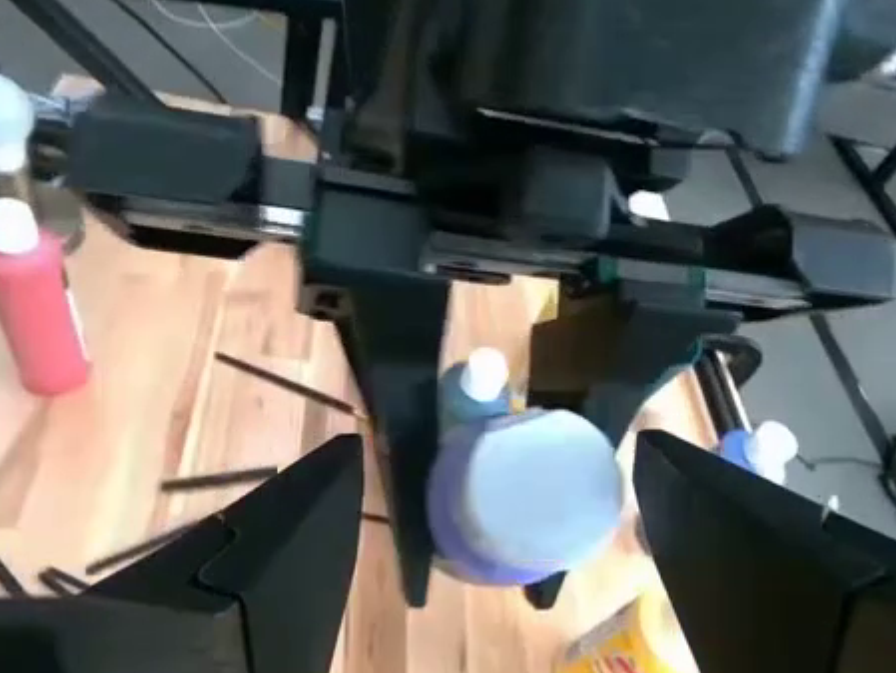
Query: Let me know the depth of the white cap at <4, 214>.
Result: 39.3 cm
Query: What lateral offset separates the white cap at <4, 214> from the gripper's fingertips?
Result: Left by 28.4 cm
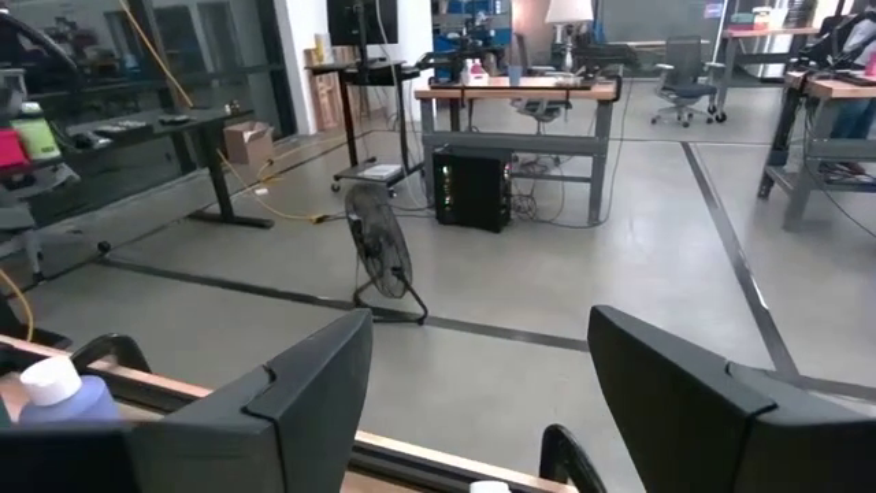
Query: Let me know the depth of the white cap at <49, 378>.
Result: 30.1 cm
Query: What lateral offset separates the blue bottle at <71, 397> from the gripper's fingertips?
Result: Left by 27.5 cm
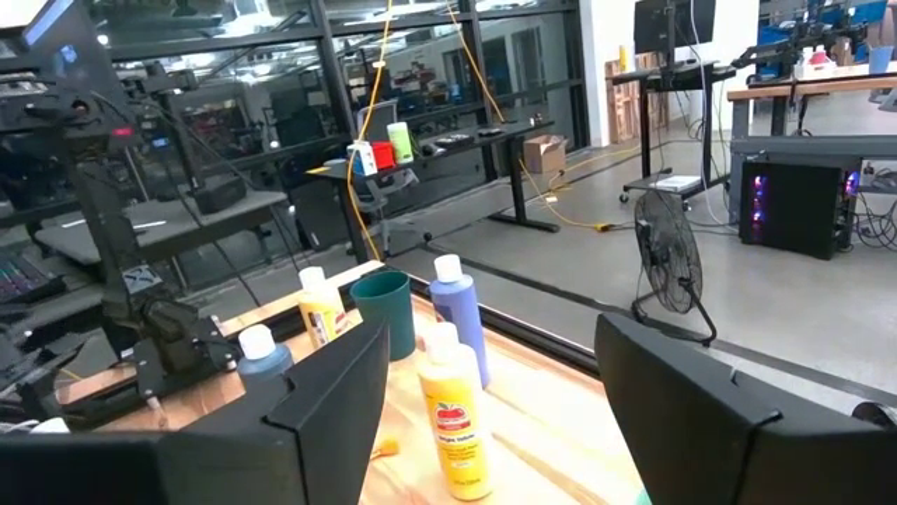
Query: Let me know the depth of the white cap at <257, 338>.
Result: 42.0 cm
Query: What lateral offset separates the white cap at <257, 338> from the gripper's fingertips?
Result: Left by 19.8 cm
